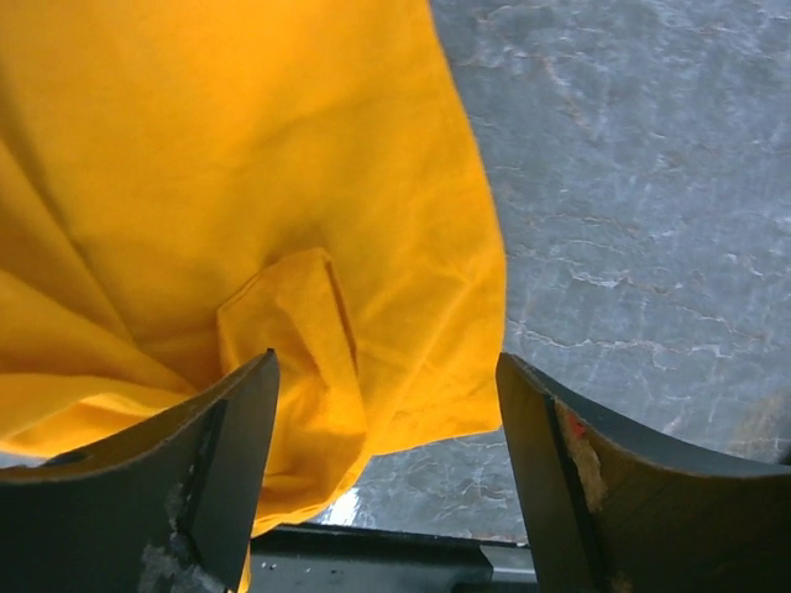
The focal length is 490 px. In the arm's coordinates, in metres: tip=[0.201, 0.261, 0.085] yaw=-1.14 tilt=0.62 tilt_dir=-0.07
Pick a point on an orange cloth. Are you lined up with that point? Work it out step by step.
Orange cloth: pixel (240, 178)
Spot straight below the gripper: (344, 306)
Gap right in the image ≈ -0.035 m
Gap up in the image ≈ 0.051 m
Image right, in the arm's axes = (cos(yaw), sin(yaw)) = (cos(-1.14), sin(-1.14)) = (0.418, -0.909)
Image up, in the arm's axes = (-sin(yaw), cos(yaw)) = (0.909, 0.418)
Move = gap right * image right + gap up * image up = -0.035 * (0.418, -0.909) + 0.051 * (0.909, 0.418) = (0.032, 0.053) m
Goal = tip + move = (0.201, 0.261) + (0.032, 0.053) = (0.233, 0.314) m
Length of the move = sqrt(0.032^2 + 0.053^2) = 0.062 m
Lined up (within 0.02 m)? 0.062 >= 0.02, so no
